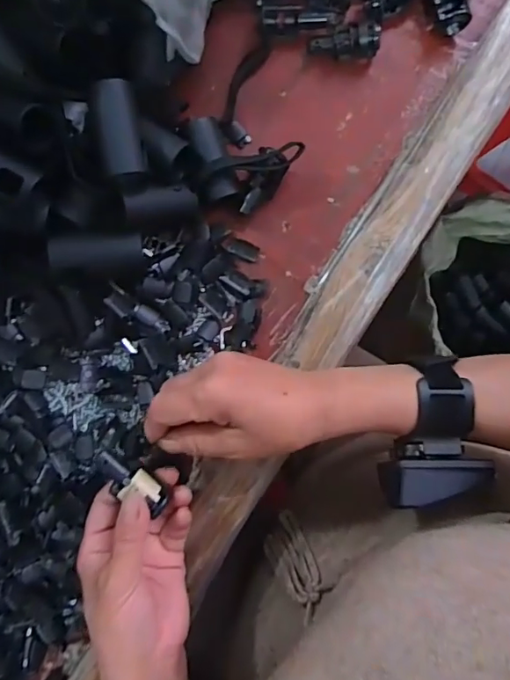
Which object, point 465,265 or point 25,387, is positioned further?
point 465,265

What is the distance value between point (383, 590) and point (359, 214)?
25.5cm

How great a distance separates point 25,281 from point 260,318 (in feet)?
0.559

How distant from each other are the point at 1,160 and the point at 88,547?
0.252 meters

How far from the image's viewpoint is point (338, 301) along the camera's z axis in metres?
0.370

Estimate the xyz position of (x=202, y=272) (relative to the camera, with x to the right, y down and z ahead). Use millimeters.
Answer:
(-40, -53, 375)

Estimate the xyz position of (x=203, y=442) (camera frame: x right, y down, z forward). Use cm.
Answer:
(-3.1, 6.1, 31.5)

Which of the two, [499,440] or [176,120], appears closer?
[499,440]

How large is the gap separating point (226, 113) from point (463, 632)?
1.176 ft

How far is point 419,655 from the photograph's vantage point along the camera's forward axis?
0.721ft

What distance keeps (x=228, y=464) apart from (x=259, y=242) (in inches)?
6.65

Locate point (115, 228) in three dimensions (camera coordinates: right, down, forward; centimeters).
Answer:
(-9.4, -7.7, 33.0)

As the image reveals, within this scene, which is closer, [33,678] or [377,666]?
[377,666]

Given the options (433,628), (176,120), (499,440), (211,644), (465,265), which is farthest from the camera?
(465,265)

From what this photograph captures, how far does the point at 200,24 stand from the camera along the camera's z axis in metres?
0.335

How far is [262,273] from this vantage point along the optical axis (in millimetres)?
384

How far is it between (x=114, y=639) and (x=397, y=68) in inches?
17.34

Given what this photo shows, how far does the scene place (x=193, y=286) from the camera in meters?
0.379

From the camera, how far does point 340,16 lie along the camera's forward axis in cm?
37.2

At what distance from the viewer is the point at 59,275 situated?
0.337m

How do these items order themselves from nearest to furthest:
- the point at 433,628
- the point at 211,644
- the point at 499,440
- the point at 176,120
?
the point at 433,628 < the point at 499,440 < the point at 176,120 < the point at 211,644

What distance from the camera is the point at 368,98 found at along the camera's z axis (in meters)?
0.377

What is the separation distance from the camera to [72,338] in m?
0.363
